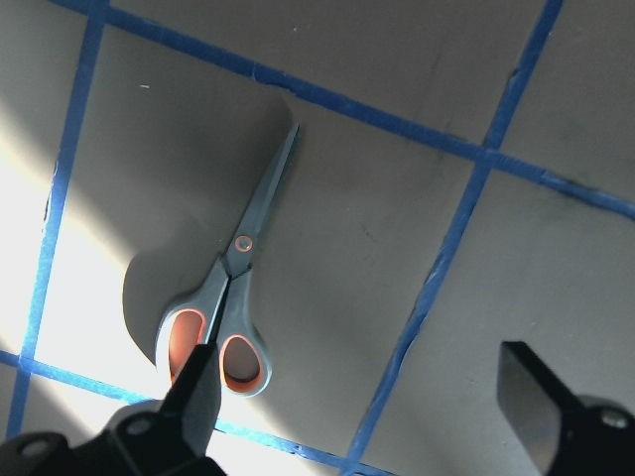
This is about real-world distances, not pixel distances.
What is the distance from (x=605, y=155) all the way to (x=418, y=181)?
0.113 meters

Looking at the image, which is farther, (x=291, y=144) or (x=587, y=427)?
(x=291, y=144)

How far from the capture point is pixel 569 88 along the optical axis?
0.881ft

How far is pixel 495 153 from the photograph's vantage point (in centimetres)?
27.8

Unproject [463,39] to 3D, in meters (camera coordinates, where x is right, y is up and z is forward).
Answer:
(0.078, 0.112, 0.262)

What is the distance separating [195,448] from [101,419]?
267 millimetres

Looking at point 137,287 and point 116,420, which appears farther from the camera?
point 137,287

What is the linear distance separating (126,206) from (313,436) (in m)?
0.202

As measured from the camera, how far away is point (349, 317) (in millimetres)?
306

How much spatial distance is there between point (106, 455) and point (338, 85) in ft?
0.740

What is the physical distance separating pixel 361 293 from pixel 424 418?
0.105 m

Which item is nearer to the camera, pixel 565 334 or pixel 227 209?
pixel 227 209

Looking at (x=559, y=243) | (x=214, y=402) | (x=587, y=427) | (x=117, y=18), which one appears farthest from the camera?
(x=559, y=243)

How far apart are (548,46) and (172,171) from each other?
0.756ft

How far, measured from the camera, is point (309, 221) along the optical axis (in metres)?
0.289

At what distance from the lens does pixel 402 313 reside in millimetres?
305

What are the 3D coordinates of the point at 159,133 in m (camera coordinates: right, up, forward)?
(-0.099, 0.061, 0.276)

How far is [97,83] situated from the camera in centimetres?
26.8

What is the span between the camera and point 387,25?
26.0 cm

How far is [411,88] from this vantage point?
0.882ft

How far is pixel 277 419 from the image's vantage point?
32.6cm

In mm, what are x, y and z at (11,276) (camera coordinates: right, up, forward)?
(-203, -26, 299)

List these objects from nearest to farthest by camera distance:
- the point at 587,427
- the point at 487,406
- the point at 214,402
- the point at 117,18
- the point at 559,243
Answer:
the point at 587,427, the point at 214,402, the point at 117,18, the point at 559,243, the point at 487,406
